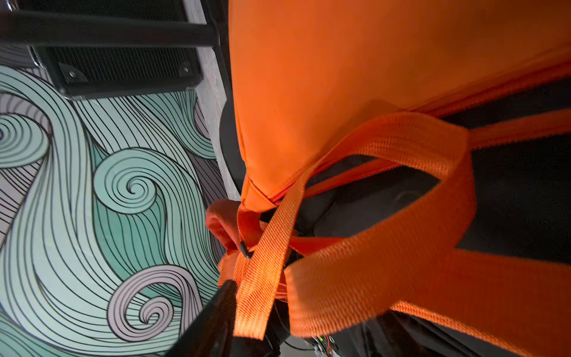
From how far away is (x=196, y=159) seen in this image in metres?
0.530

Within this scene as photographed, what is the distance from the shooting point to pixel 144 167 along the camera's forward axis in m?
0.469

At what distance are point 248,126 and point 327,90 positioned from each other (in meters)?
0.070

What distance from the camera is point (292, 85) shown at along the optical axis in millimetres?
122

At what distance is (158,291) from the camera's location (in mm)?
490

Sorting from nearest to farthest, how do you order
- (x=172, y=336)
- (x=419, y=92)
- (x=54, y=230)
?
1. (x=172, y=336)
2. (x=419, y=92)
3. (x=54, y=230)

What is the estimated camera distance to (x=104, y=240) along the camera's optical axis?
431mm

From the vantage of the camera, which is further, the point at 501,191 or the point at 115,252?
the point at 115,252

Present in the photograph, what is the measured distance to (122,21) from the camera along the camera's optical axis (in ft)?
0.613

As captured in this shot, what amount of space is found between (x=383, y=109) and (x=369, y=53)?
0.95 inches

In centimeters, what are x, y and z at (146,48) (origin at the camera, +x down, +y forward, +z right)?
(-20.8, 35.0, -25.3)

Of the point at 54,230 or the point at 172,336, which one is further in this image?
the point at 54,230

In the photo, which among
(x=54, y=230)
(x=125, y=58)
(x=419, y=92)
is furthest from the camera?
(x=54, y=230)

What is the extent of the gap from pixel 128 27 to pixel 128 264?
468 mm

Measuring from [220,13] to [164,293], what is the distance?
0.572 metres

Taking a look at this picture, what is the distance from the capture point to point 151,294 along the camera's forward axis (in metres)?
0.484

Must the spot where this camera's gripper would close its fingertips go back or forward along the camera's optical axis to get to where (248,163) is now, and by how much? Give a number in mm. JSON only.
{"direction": "forward", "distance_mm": 68}

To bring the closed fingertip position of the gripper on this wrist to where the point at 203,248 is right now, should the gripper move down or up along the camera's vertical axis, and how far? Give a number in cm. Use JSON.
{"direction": "down", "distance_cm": 13.5}

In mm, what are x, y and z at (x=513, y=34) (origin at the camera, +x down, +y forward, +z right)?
(-41, 62, 69)

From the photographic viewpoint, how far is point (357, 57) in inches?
3.69

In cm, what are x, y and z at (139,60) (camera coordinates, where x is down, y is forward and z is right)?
(-18.6, 34.5, -26.2)

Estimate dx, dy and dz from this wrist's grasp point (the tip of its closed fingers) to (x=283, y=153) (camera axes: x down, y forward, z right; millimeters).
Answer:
(-66, 46, -5)

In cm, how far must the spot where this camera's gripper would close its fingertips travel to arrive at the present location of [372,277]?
4.4

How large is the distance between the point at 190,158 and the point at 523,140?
1.869 ft

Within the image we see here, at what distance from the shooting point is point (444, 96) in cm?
7.9

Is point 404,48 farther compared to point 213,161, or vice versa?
point 213,161

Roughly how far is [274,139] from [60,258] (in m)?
0.539
